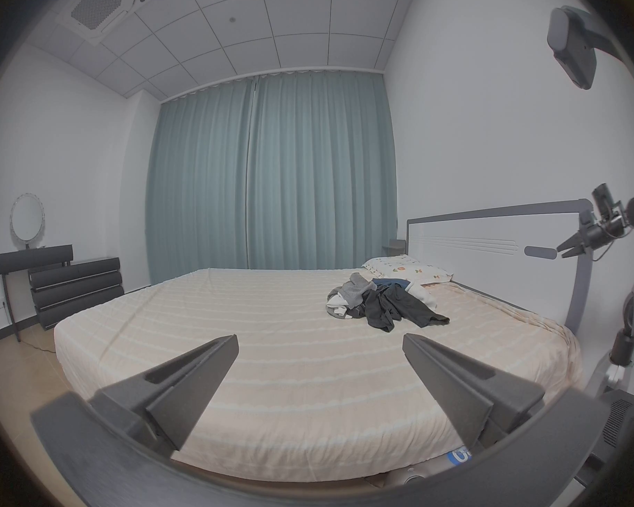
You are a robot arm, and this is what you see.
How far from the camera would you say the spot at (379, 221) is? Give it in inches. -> 77.0 in.
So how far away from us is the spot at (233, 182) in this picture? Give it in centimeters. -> 188.1 cm.
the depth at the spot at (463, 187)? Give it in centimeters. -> 84.9 cm.
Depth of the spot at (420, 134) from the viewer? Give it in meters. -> 1.238 m.
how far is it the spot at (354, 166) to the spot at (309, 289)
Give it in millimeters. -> 1503 mm.
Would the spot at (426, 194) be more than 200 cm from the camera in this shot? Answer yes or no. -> No.
